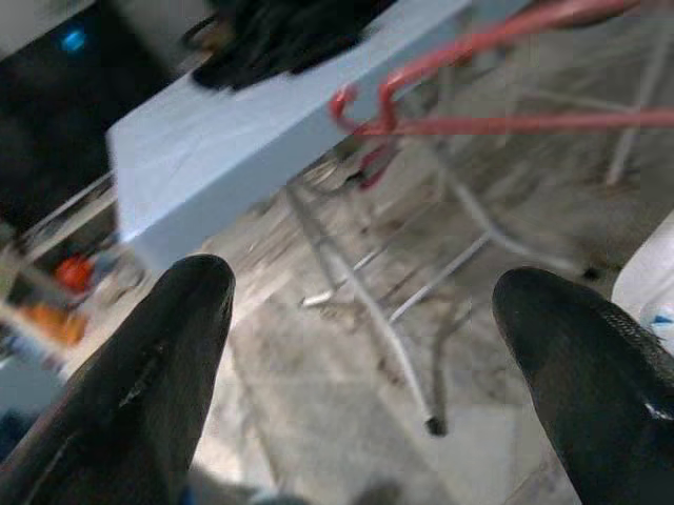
depth to the spot at pixel [351, 350] - 1096 millimetres.
the spot at pixel [351, 271]/the spot at pixel [323, 299] closer to camera - The spot at pixel [351, 271].
the spot at pixel [433, 476] distance from lens - 823 millimetres.
camera range to the spot at pixel [326, 136] - 409 millimetres.
viewer distance to the spot at pixel [320, 72] - 469 millimetres.
distance from camera to the spot at pixel [238, 410] - 1115 millimetres.
